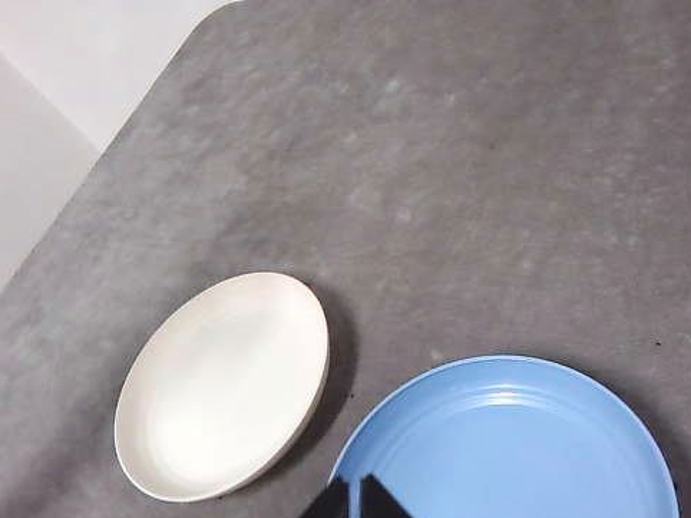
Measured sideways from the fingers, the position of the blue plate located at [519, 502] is ten centimetres to the right.
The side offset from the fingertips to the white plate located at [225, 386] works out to ten centimetres to the left.
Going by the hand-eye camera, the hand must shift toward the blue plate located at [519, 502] down.
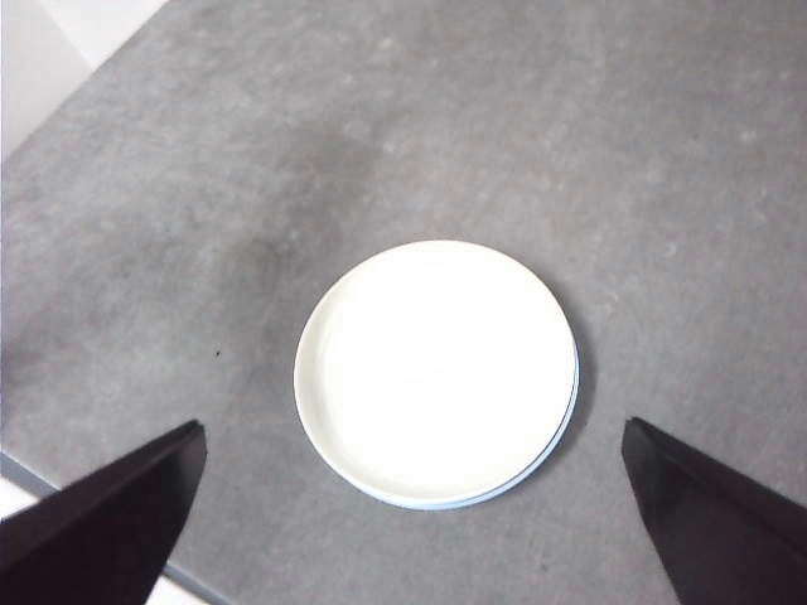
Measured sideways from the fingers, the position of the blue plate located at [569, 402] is ten centimetres to the right.
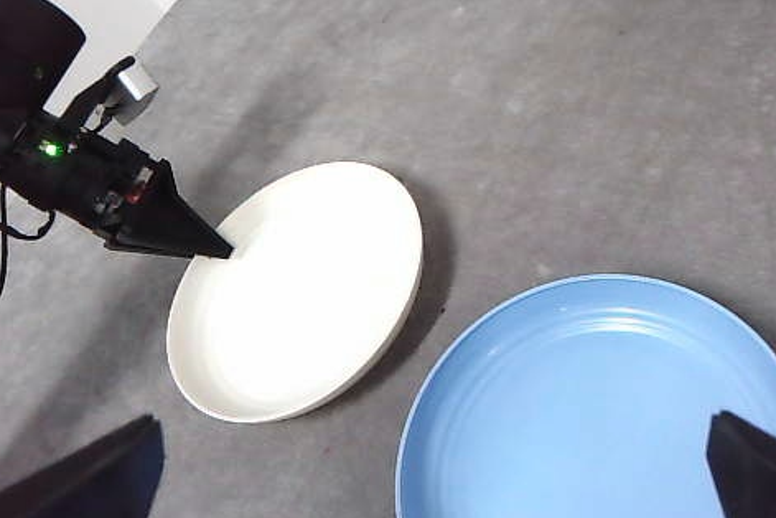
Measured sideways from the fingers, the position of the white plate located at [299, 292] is ten centimetres to the left.
